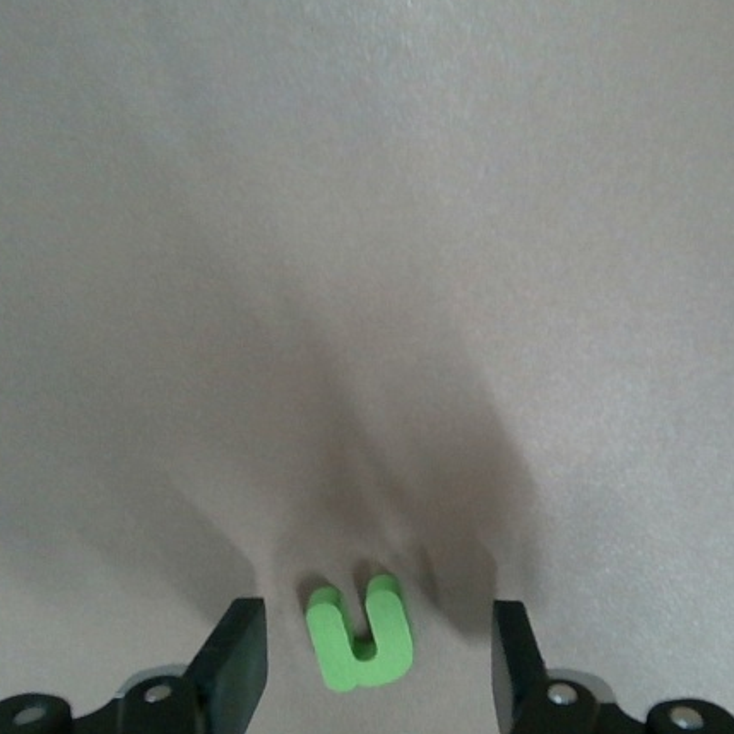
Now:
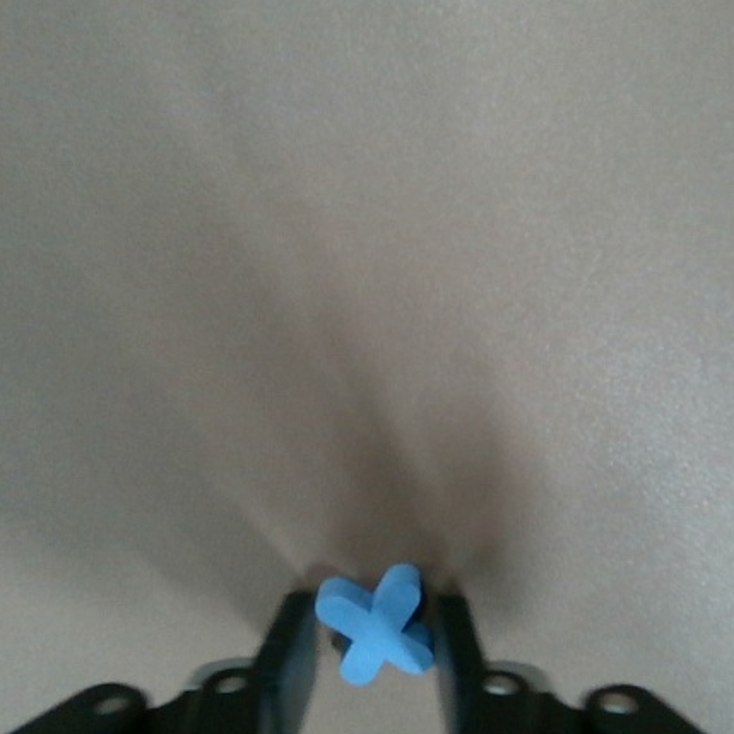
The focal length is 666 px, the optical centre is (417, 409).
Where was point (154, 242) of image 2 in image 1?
[131, 519]
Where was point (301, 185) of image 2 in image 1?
[258, 475]
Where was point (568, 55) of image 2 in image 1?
[478, 377]
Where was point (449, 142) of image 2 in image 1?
[381, 443]
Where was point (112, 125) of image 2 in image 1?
[95, 428]
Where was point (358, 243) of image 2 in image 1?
[306, 521]
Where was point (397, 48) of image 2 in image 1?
[337, 371]
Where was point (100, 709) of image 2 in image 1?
on the gripper
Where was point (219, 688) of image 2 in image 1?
on the gripper
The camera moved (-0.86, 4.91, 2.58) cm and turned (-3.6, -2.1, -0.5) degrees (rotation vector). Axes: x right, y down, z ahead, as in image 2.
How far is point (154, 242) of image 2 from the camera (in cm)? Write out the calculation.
In image 1: (131, 519)
Lens distortion: small
Corrected for the turn = (131, 519) rotated by (3.6, 2.1, 0.5) degrees = (161, 473)
Parallax in y = 473 - 242 = 231 px
Pixels from centre = 473 - 409 = 64 px
Depth = (focal length * move down - pixels from centre * move ahead) / parallax = (666 * 4.91 - 64 * 2.58) / 231 = (3270.06 - 165.12) / 231 = 3104.94 / 231 = 13.4 cm
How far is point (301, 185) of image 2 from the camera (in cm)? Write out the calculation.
In image 1: (258, 475)
Lens distortion: small
Corrected for the turn = (258, 475) rotated by (3.6, 2.1, 0.5) degrees = (284, 431)
Parallax in y = 431 - 185 = 246 px
Pixels from centre = 431 - 409 = 22 px
Depth = (focal length * move down - pixels from centre * move ahead) / parallax = (666 * 4.91 - 22 * 2.58) / 246 = (3270.06 - 56.76) / 246 = 3213.3 / 246 = 13.1 cm
